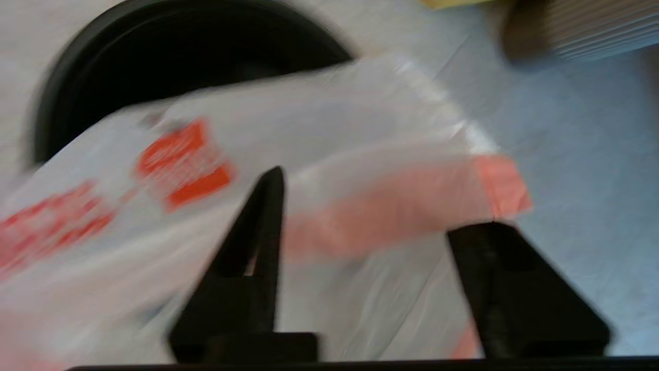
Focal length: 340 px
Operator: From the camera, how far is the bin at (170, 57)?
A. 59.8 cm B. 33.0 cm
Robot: B. 33.0 cm
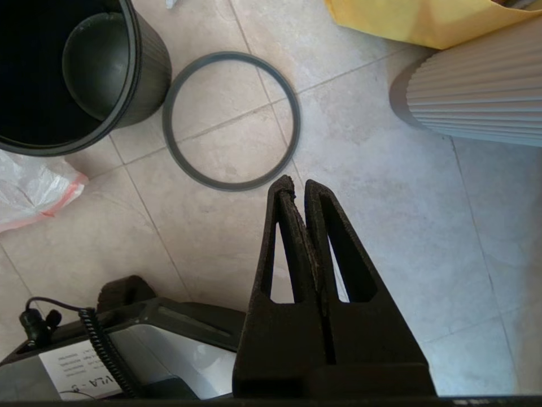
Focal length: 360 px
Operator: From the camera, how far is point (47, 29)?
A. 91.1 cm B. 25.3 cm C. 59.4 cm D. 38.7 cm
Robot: C. 59.4 cm
